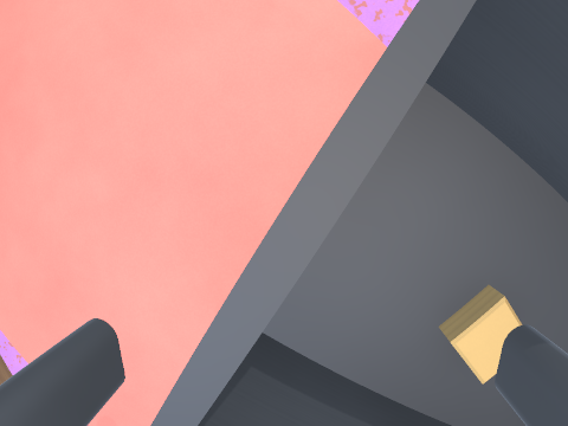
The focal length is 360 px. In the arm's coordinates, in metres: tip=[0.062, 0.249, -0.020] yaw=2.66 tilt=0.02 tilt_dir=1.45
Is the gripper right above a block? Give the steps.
Block: at (482, 330)
Spot straight below the gripper: (310, 311)
Offset right in the picture ≈ 0.061 m
Offset up in the picture ≈ -0.003 m
Picture right, in the arm's axes = (cos(yaw), sin(yaw)) = (cos(2.66), sin(2.66)) = (-0.886, 0.463)
Picture up, in the arm's axes = (-sin(yaw), cos(yaw)) = (-0.463, -0.886)
Move = offset right * picture right + offset up * picture up = 0.061 * (-0.886, 0.463) + (-0.003) * (-0.463, -0.886) = (-0.053, 0.031) m
Target = tip + move = (0.062, 0.249) + (-0.053, 0.031) = (0.009, 0.280) m
Length of the move = sqrt((-0.053)^2 + 0.031^2) = 0.061 m
Lined up (within 0.02 m)? 0.061 >= 0.02, so no
